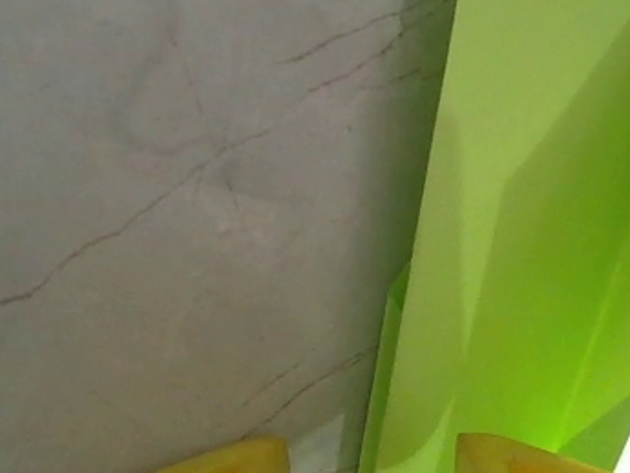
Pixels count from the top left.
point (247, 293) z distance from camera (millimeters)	85
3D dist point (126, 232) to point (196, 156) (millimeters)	11
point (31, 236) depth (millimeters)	68
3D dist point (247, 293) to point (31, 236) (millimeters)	26
